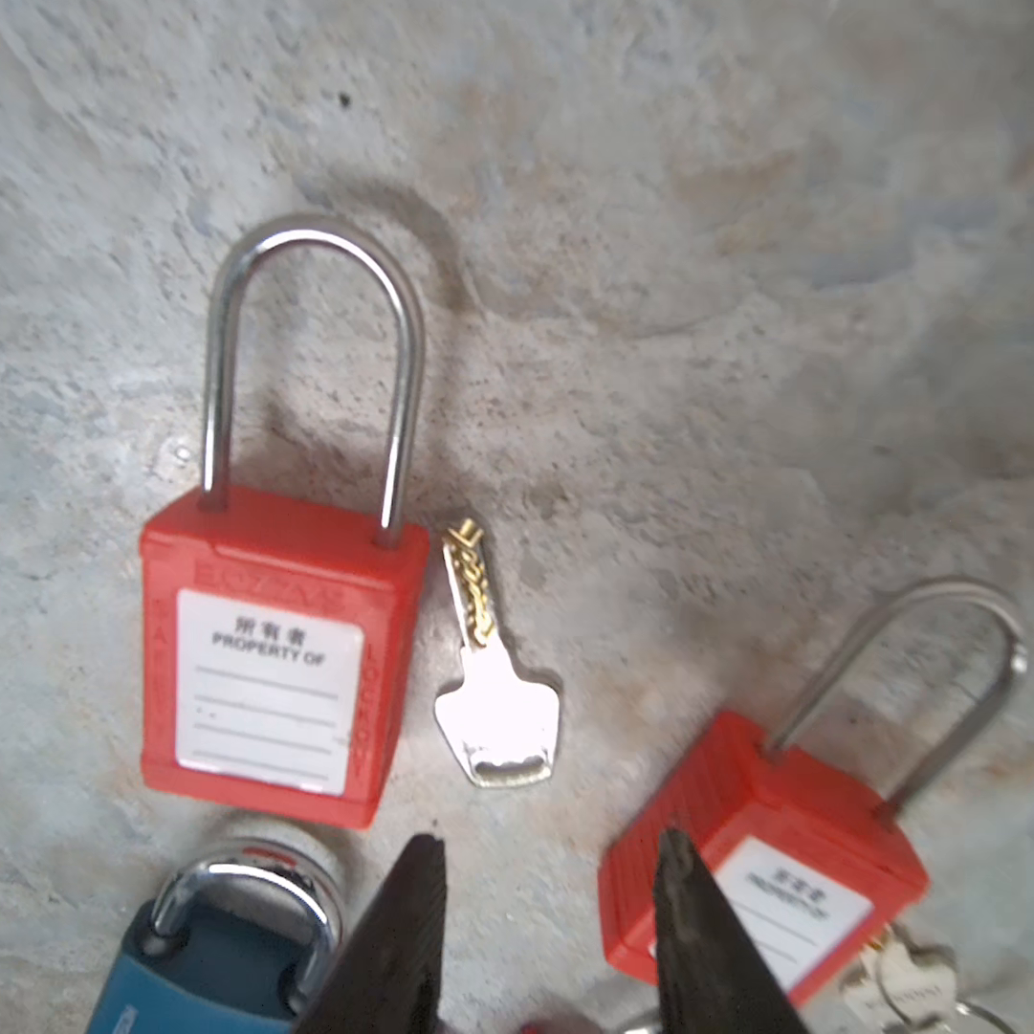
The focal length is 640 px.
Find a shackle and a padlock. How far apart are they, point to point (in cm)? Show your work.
Shackle: pixel (296, 231), depth ≈ 8.9 cm
Padlock: pixel (283, 585), depth ≈ 9.3 cm
Offset across the image ≈ 4.6 cm
Depth offset = 9.3 - 8.9 = 0.4 cm
Total distance = sqrt(offset across the image^2 + depth offset^2) = sqrt(4.6^2 + 0.4^2) = 4.6 cm
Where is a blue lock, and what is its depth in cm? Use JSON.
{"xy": [226, 964], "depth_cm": 13.4}
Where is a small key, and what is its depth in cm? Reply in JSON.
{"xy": [500, 713], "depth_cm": 12.3}
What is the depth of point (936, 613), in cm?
11.4
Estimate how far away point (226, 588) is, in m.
0.09
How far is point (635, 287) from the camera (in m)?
0.10
